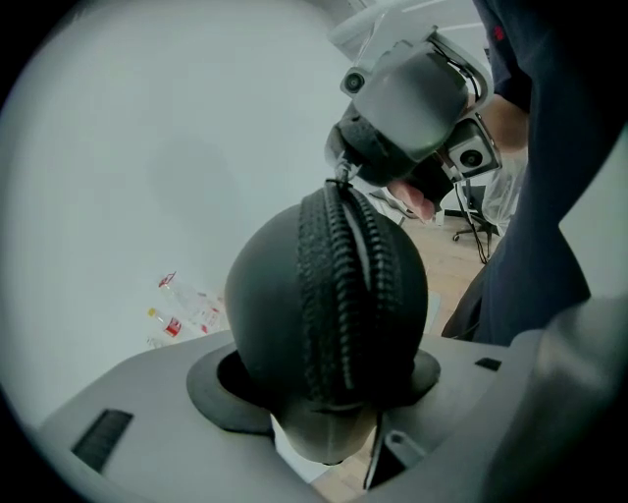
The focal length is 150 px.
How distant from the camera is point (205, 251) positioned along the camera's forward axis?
46.0 centimetres

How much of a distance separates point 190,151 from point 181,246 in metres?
0.327

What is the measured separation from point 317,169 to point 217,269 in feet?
2.231

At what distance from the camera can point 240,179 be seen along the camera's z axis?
502mm

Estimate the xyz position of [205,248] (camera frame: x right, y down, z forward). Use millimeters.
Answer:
(-390, -11, 459)

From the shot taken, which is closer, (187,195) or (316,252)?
(316,252)

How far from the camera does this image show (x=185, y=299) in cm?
40.0

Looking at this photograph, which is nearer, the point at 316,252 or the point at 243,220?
the point at 316,252

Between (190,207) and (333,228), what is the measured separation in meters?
0.565

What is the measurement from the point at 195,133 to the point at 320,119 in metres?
0.658

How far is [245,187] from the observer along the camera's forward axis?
52.0cm

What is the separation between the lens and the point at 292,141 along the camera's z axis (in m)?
0.612

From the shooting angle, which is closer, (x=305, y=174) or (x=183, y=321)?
(x=183, y=321)

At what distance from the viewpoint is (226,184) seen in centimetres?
47.0

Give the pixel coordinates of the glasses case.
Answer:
[285,304]

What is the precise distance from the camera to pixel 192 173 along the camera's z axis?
385 mm

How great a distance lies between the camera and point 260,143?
518mm

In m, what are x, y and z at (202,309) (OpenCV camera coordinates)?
(-0.355, 0.187, 0.385)
